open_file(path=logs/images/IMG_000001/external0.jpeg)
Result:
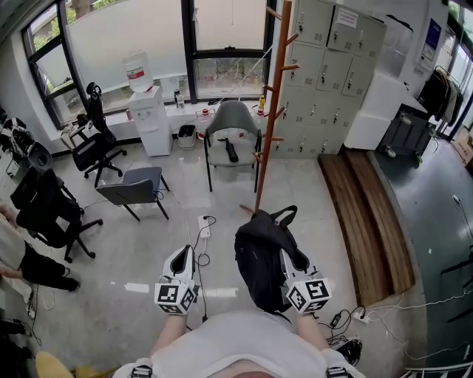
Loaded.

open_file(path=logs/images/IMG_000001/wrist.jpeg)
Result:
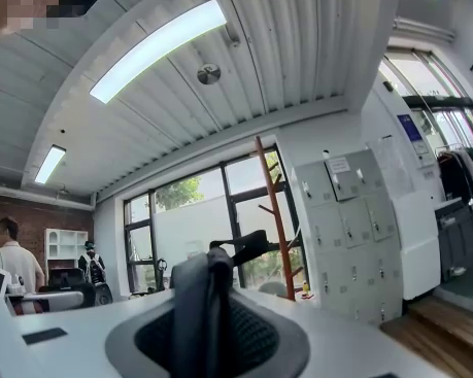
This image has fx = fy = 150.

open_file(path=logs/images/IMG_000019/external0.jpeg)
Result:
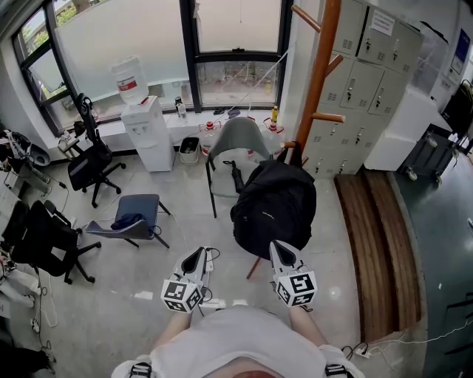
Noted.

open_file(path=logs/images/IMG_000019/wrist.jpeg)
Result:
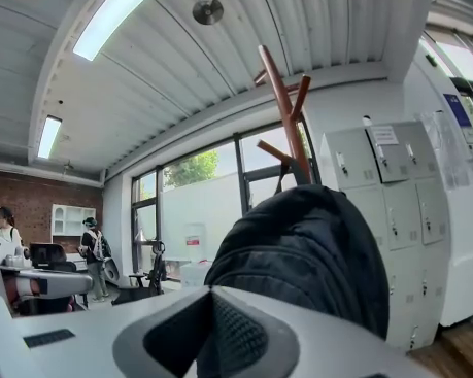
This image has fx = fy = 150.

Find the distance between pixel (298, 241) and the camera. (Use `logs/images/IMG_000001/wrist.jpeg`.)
Around 6.8ft
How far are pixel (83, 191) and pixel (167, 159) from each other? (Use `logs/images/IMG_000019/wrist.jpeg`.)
Around 7.9ft
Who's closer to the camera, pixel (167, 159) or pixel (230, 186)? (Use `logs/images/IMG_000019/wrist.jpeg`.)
Pixel (230, 186)
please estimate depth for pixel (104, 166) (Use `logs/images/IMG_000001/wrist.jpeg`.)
Around 7.7ft
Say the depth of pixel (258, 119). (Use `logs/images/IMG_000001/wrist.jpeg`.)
Around 7.7ft
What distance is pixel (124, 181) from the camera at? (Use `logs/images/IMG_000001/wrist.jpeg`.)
Around 9.3ft
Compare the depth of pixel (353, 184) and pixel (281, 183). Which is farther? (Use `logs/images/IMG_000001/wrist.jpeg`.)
Pixel (281, 183)
